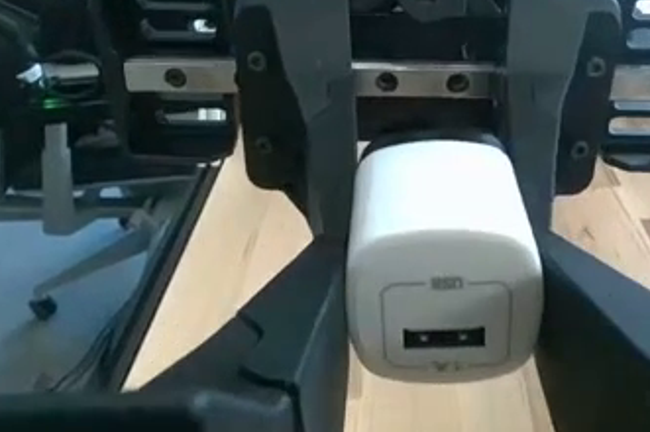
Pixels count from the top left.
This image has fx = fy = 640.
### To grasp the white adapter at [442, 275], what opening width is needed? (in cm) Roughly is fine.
3cm

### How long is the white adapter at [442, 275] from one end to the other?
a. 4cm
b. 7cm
a. 4cm

